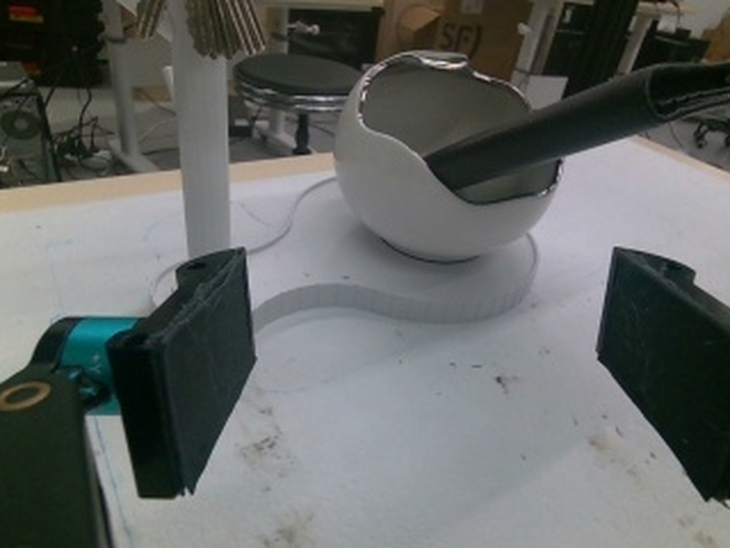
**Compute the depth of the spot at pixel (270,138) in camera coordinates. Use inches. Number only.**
81.0

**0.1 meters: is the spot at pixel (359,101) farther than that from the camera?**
Yes

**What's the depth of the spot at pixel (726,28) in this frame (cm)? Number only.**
380.3

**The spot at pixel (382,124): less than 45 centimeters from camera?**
Yes

